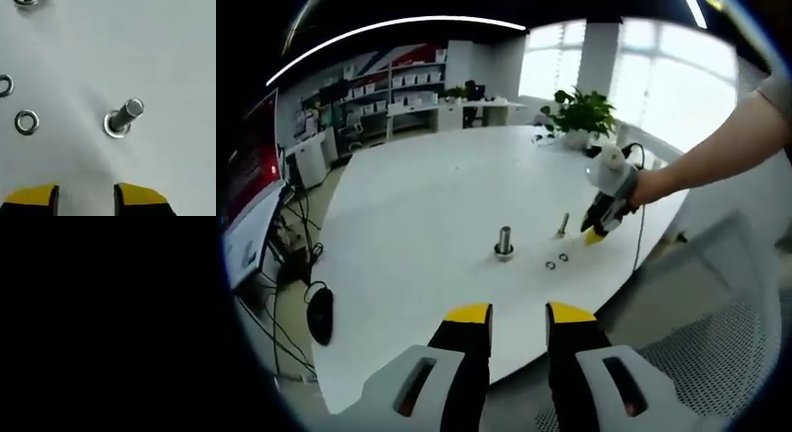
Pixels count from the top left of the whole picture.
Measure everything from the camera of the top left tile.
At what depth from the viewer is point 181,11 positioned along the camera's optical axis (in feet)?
0.61

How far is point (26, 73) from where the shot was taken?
0.497ft

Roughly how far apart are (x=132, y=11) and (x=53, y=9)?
0.07 meters

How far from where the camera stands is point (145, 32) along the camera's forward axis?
17.4 centimetres

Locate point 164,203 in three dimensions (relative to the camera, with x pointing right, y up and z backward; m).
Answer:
(0.029, -0.047, -0.090)

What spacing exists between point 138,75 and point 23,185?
0.12 meters

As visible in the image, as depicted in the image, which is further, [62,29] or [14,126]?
[62,29]

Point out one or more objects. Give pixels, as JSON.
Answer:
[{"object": "small bolt", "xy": [123, 117]}]

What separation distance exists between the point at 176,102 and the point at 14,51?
0.14m

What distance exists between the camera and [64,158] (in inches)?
5.58

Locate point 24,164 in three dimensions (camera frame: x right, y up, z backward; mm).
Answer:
(-60, -43, -136)

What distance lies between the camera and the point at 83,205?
136 millimetres

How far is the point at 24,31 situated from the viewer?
15.9cm

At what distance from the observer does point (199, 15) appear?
0.624ft

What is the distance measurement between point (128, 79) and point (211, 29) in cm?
11.8

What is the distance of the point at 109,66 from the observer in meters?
0.16

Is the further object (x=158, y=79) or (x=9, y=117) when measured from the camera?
(x=158, y=79)
